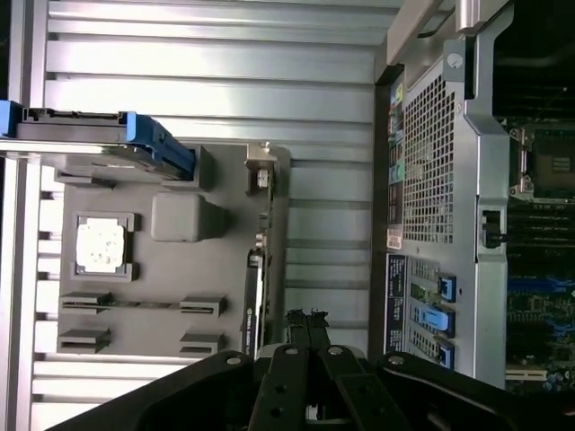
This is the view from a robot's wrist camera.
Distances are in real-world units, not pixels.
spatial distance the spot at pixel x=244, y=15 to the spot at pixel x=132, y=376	14.8 inches
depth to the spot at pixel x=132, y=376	13.6 inches
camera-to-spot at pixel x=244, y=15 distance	13.9 inches
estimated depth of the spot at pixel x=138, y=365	13.6 inches
